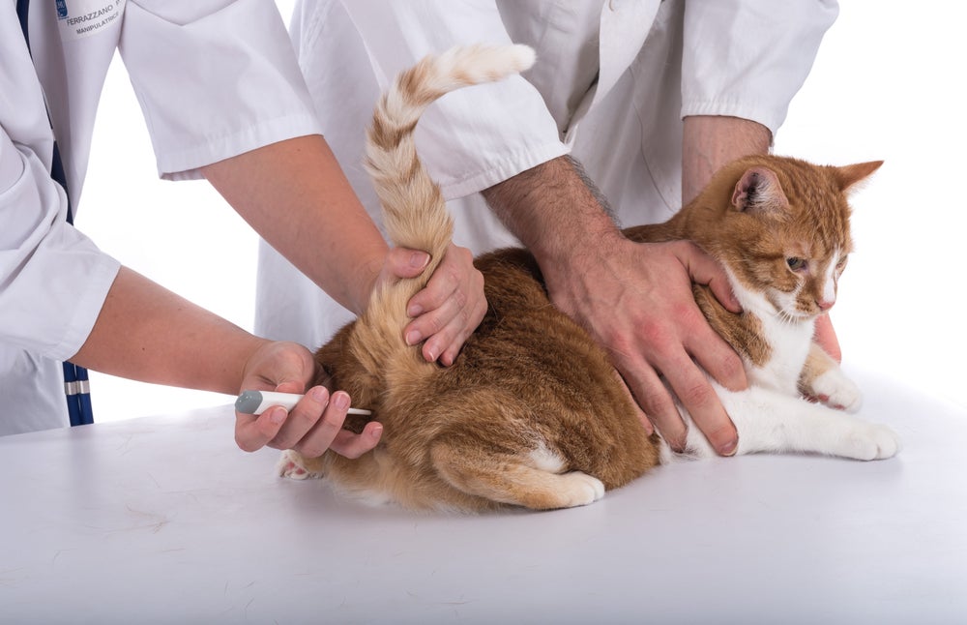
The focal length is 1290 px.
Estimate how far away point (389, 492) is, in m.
0.972
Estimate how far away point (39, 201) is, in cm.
106.4
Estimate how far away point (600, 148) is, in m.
1.406
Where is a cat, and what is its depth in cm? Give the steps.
Pixel: (554, 370)
Opposite edges: (327, 374), (835, 297)
Size in pixels = sqrt((835 - 327)^2 + (374 - 297)^2) = 514 px
True size ≈ 40.0 cm
Depth = focal length * true size / size in pixels = 1290 * 40.0 / 514 = 100.4 cm
